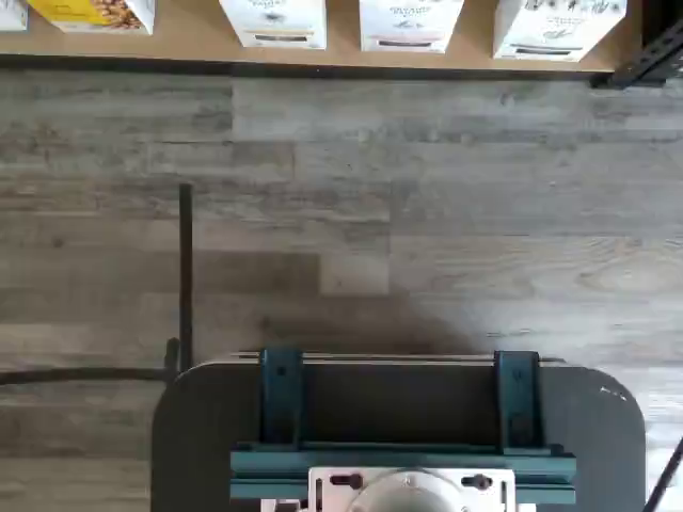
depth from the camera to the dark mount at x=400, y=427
25.5 inches.

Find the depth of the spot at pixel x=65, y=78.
39.4 inches.

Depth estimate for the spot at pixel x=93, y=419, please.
39.7 inches.

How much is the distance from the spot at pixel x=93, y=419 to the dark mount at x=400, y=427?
22.9 inches.

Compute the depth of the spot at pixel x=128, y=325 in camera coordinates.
39.6 inches.

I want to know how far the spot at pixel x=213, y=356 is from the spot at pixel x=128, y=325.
5.6 inches.

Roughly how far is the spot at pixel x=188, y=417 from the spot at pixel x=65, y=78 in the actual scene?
24.7 inches.

